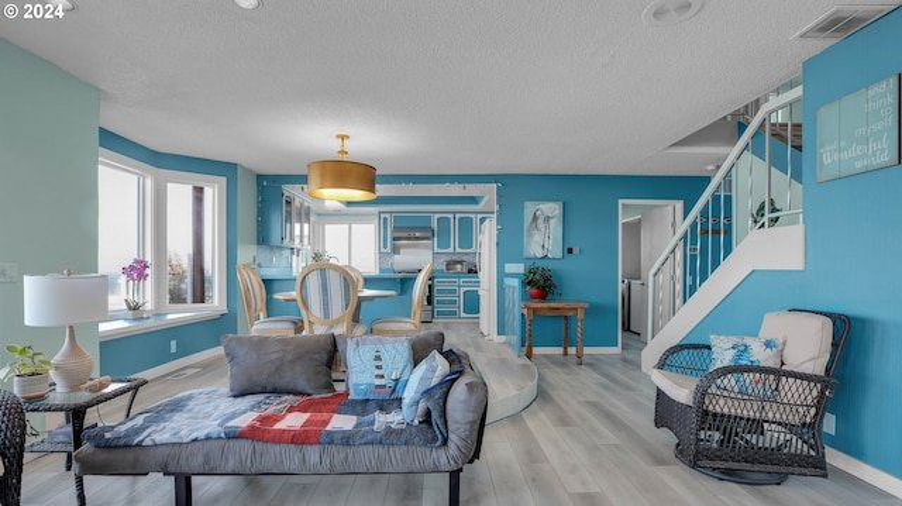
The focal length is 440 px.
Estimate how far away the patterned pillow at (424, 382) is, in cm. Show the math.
Edges: (441, 353), (403, 418)
True span ≈ 36.5 cm
Span in the image = √((441 - 403)² + (418 - 353)²) = 75 px
Depth = focal length × true span / span in the image = 440 × 36.5 / 75 = 214.1 cm
